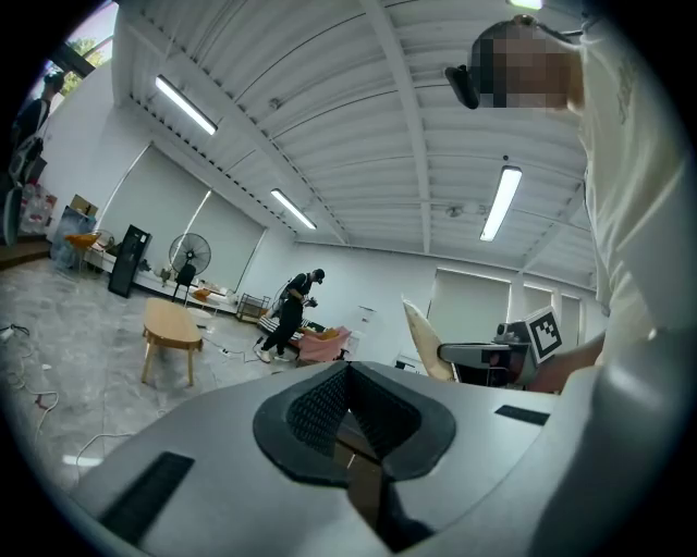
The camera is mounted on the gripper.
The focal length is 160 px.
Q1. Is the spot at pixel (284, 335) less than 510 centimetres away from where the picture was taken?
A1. Yes.

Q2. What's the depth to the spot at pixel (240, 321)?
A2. About 356 centimetres.

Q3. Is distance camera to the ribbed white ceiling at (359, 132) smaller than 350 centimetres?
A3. Yes.

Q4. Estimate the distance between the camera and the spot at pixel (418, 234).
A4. Roughly 294 centimetres from the viewpoint.

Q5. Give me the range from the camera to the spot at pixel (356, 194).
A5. The depth is 249 centimetres.

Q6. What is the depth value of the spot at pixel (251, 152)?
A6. About 207 centimetres from the camera.

